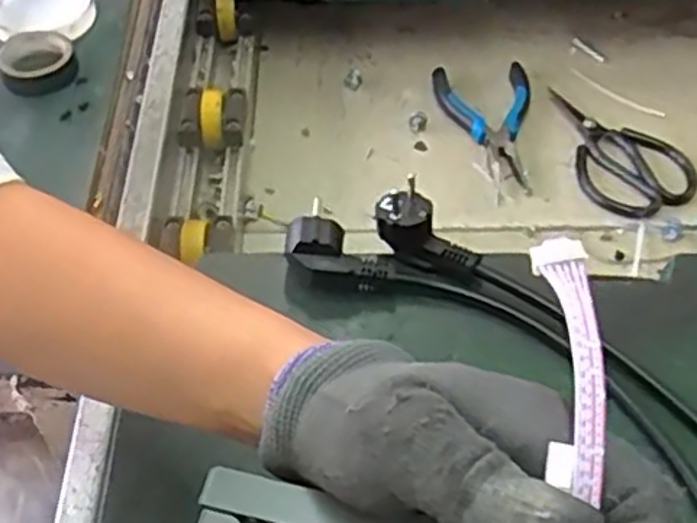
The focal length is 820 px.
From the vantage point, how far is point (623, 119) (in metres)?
0.77

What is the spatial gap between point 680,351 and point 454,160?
0.940 ft

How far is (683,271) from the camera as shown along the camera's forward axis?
550mm

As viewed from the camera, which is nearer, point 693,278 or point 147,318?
point 147,318

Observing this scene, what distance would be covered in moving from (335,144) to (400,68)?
0.404 feet

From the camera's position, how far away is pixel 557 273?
0.27 m

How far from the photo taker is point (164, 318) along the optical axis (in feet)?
1.04

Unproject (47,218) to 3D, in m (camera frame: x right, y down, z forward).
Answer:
(-0.129, -0.018, 0.351)

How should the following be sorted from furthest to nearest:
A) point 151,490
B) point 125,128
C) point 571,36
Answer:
point 571,36
point 125,128
point 151,490

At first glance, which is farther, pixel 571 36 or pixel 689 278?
pixel 571 36

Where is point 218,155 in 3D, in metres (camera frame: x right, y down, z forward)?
(-0.108, -0.086, 0.688)

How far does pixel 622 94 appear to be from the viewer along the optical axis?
0.78 metres

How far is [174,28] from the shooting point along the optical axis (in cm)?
71.1

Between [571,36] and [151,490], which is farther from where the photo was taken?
[571,36]

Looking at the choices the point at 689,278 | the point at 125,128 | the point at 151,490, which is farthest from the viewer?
the point at 125,128

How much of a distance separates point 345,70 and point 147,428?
0.46 metres

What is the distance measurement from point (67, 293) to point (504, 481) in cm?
20.1

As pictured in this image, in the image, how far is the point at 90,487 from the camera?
0.44m

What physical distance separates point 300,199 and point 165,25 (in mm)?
185

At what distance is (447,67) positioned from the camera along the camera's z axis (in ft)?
2.70

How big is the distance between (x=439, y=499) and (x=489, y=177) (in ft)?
1.69

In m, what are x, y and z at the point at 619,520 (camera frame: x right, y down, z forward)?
(0.074, 0.071, 0.222)

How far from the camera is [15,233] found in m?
0.35
